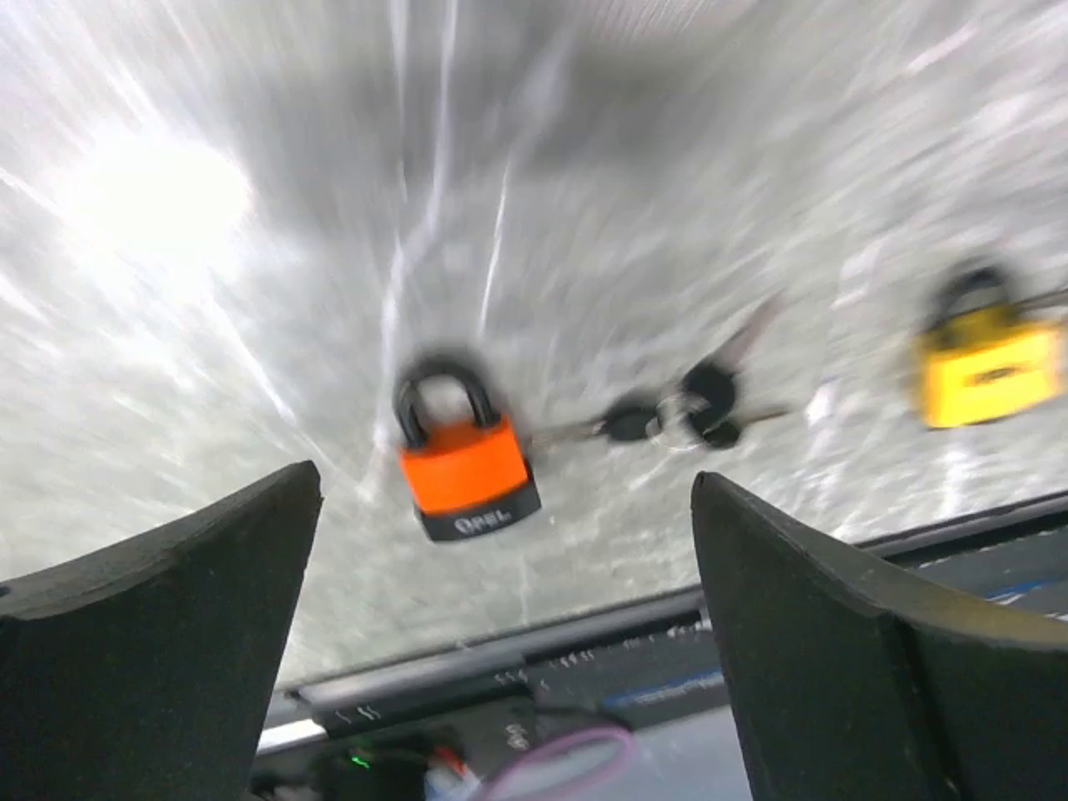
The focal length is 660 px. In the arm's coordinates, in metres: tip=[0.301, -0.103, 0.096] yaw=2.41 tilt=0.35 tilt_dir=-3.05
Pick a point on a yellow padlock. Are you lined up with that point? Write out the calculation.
Yellow padlock: pixel (990, 361)
Where the gripper would land: (455, 310)
Offset right in the image ≈ 0.202 m
Offset up in the image ≈ -0.031 m
Image right, in the arm's axes = (cos(yaw), sin(yaw)) = (cos(2.41), sin(2.41)) = (-0.744, 0.668)
Image up, in the arm's axes = (-sin(yaw), cos(yaw)) = (-0.668, -0.744)
Move = offset right * image right + offset up * image up = 0.202 * (-0.744, 0.668) + (-0.031) * (-0.668, -0.744) = (-0.130, 0.158) m
New position = tip + move = (0.301, -0.103) + (-0.130, 0.158) = (0.171, 0.055) m
Length of the move = sqrt((-0.130)^2 + 0.158^2) = 0.205 m
Lined up (within 0.02 m)? 0.205 >= 0.02, so no
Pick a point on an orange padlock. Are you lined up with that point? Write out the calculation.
Orange padlock: pixel (464, 474)
Where the gripper would land: (455, 310)
Offset right in the image ≈ -0.003 m
Offset up in the image ≈ -0.056 m
Image right, in the arm's axes = (cos(yaw), sin(yaw)) = (cos(2.41), sin(2.41)) = (-0.744, 0.668)
Image up, in the arm's axes = (-sin(yaw), cos(yaw)) = (-0.668, -0.744)
Move = offset right * image right + offset up * image up = -0.003 * (-0.744, 0.668) + (-0.056) * (-0.668, -0.744) = (0.040, 0.040) m
New position = tip + move = (0.301, -0.103) + (0.040, 0.040) = (0.341, -0.063) m
Length of the move = sqrt(0.040^2 + 0.040^2) = 0.057 m
Lined up (within 0.02 m)? 0.057 >= 0.02, so no
